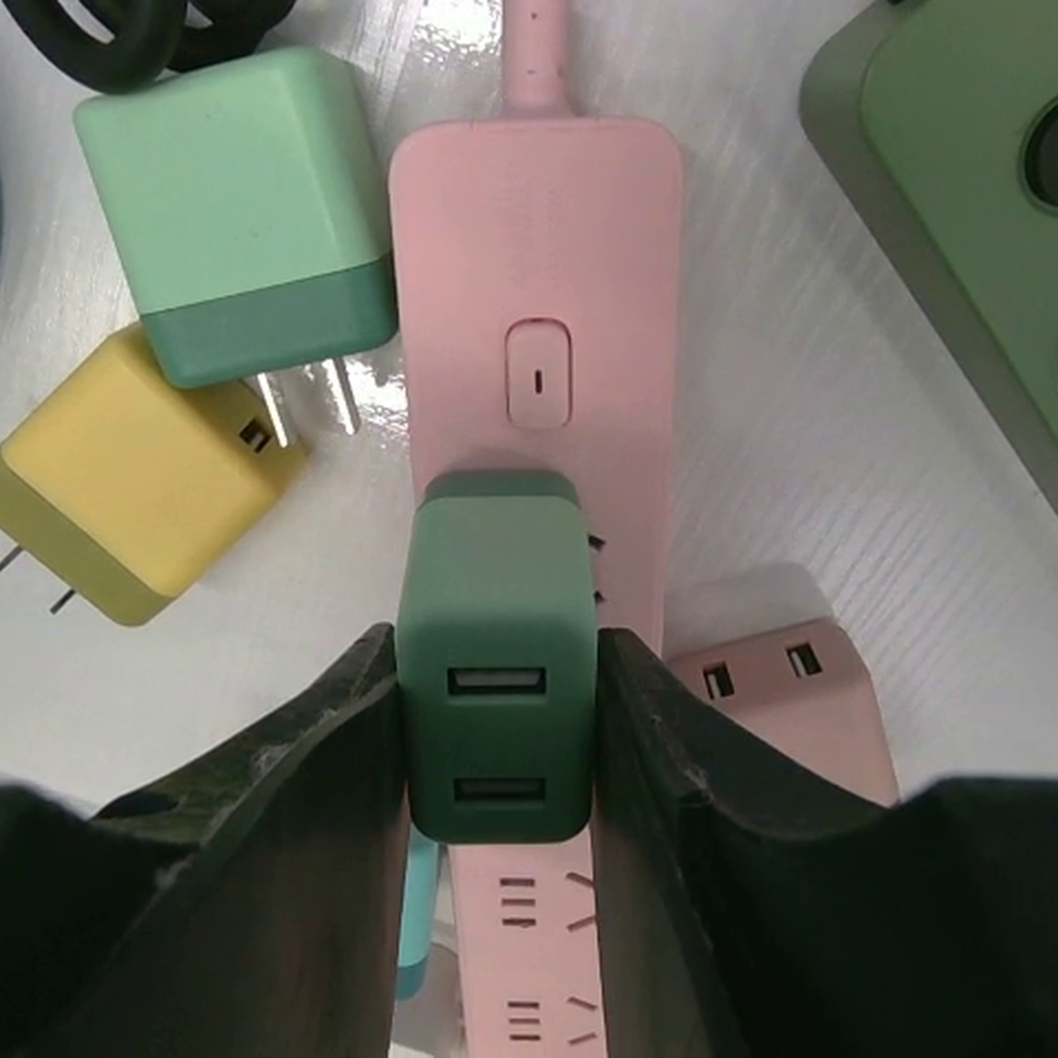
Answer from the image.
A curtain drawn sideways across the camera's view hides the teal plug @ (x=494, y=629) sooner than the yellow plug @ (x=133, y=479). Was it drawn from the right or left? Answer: right
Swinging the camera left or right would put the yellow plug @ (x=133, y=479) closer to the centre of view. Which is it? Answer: left
